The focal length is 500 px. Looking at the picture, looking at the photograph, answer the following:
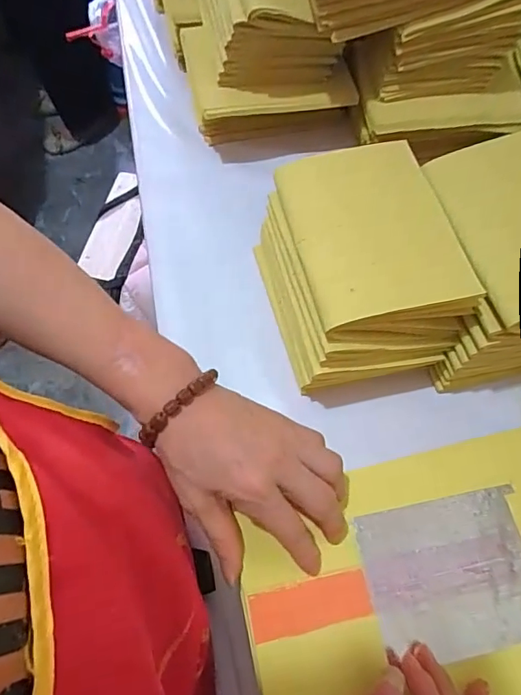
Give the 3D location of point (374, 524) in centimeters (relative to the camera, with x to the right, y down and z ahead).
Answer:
(7.5, 11.5, 32.4)

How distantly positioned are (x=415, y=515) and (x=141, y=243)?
56.0 centimetres

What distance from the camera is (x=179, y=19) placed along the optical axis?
547mm

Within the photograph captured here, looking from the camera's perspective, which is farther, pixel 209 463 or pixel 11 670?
pixel 209 463

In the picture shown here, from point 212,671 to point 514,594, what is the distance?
195 mm

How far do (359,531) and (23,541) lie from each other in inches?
9.20

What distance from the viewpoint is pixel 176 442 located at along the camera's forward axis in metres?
0.28

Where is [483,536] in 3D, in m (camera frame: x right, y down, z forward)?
(0.145, 0.122, 0.322)

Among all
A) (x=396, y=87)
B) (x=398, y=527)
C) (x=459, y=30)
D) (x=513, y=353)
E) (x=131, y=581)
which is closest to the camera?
(x=131, y=581)

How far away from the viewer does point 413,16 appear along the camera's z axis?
0.44 m

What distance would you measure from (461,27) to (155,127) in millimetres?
337

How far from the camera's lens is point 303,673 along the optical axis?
27.8cm

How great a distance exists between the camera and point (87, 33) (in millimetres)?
1051

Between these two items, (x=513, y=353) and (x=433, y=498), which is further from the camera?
(x=513, y=353)

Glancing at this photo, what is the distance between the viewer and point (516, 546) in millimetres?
320

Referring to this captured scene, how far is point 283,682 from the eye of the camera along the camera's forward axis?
27.5cm

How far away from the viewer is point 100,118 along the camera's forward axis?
1797mm

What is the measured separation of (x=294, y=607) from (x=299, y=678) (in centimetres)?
3.5

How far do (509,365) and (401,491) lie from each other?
0.17 metres

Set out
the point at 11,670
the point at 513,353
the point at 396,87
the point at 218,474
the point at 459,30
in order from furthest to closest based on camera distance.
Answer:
the point at 396,87, the point at 459,30, the point at 513,353, the point at 218,474, the point at 11,670

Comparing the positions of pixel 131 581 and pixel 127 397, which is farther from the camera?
pixel 127 397

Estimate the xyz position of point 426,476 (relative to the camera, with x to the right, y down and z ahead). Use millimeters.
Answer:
(112, 87, 337)

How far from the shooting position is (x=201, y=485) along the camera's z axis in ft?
0.91
